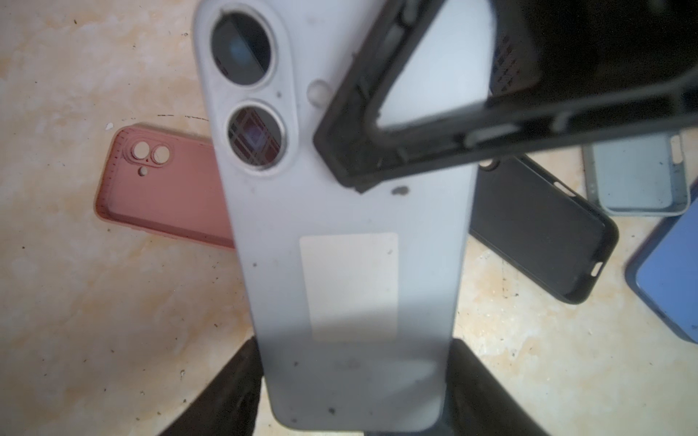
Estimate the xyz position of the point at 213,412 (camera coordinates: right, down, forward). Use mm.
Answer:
(-36, 47, 63)

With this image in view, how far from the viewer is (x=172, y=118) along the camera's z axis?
0.690 ft

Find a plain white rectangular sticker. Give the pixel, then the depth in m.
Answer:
(349, 287), 0.078 m

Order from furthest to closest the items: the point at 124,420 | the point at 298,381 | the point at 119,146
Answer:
the point at 119,146, the point at 124,420, the point at 298,381

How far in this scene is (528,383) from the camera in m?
0.188

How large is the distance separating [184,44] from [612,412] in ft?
1.476

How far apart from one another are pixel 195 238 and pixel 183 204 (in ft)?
0.095

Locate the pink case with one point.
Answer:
(162, 189)

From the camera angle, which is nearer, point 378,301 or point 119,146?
point 378,301

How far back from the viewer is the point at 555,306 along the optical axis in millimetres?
195

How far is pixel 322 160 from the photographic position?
6.5 centimetres

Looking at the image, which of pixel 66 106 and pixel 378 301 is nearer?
pixel 378 301

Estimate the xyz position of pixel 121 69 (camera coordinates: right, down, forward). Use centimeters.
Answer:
(-20.5, -12.0, 21.5)

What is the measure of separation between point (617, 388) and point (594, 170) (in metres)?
0.161

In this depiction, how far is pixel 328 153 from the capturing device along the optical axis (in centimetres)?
5.7

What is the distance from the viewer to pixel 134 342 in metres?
0.187

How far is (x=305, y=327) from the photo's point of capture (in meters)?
0.084

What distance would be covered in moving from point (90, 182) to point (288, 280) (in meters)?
0.237

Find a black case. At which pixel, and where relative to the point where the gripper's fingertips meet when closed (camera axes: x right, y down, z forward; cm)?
(540, 233), offset (15.1, -3.7, 10.4)

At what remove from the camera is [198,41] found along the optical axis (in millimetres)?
57
